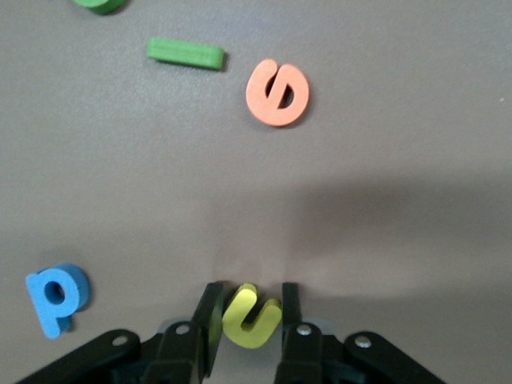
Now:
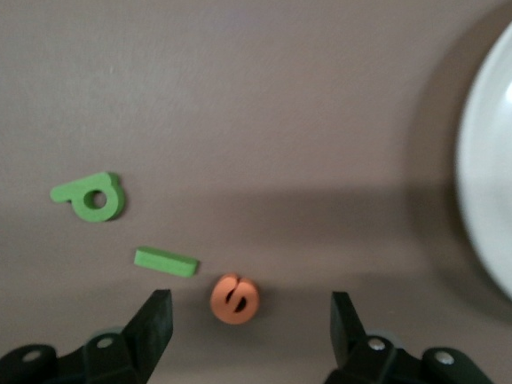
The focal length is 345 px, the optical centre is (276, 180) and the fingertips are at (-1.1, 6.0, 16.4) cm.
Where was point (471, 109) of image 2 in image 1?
out of view
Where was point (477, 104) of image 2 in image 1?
out of view
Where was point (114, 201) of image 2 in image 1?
out of view
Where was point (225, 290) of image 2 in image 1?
[264, 77]
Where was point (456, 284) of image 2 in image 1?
out of view
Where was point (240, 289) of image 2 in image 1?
[283, 73]
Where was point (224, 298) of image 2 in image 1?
[263, 88]
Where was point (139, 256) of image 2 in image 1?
[153, 43]
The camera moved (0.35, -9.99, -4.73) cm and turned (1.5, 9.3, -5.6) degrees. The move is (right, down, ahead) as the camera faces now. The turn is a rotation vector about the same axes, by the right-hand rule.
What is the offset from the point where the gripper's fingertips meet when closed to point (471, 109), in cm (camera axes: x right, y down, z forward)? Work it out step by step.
Match in image 1: out of view, so can't triangulate
Estimated depth ~ 16.7 cm
Right of the camera ~ 9.6 cm
Down from the camera ~ -3.5 cm
Offset = (right, down, depth) - fingertips = (9.6, -3.5, 16.7) - (-1.1, 6.0, 16.4) = (10.7, -9.5, 0.3) cm
Would closing now pinch that exact spot? no
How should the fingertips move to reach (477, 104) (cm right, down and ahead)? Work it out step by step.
Match in image 1: out of view, so can't triangulate
Estimated depth ~ 17.2 cm
Right of the camera ~ 10.2 cm
Down from the camera ~ -3.9 cm
Offset = (right, down, depth) - fingertips = (10.2, -3.9, 17.2) - (-1.1, 6.0, 16.4) = (11.3, -9.9, 0.8) cm
Would closing now pinch that exact spot? no
